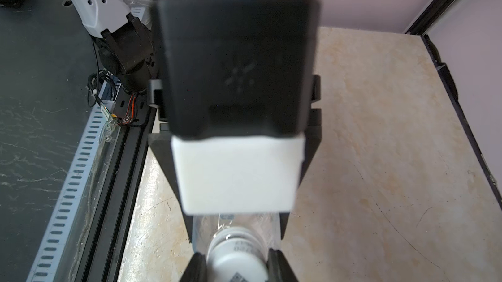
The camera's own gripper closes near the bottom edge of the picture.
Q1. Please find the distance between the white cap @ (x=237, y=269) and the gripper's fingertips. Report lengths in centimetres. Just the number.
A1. 0.6

